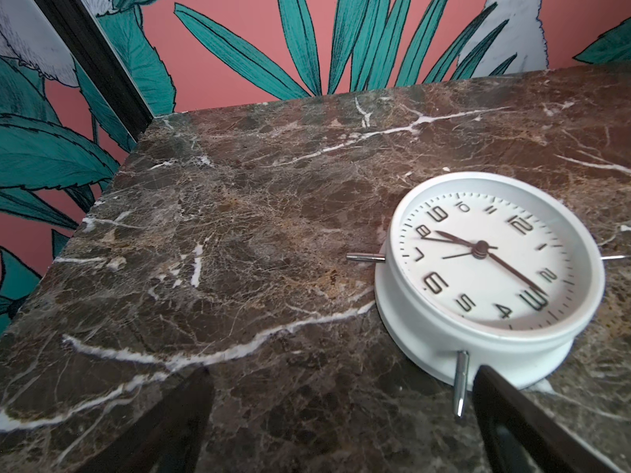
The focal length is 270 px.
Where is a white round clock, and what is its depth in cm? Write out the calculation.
Position in the image: (488, 280)
Edges: (431, 374), (536, 188)
Size in the image = sqrt((536 - 431)**2 + (374 - 188)**2) = 214 px
Actual size ~ 11.5 cm
Depth = focal length * actual size / size in the image = 270 * 11.5 / 214 = 14.5 cm
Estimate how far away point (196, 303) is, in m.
0.190
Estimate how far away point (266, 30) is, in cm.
34.4
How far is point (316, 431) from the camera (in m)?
0.139
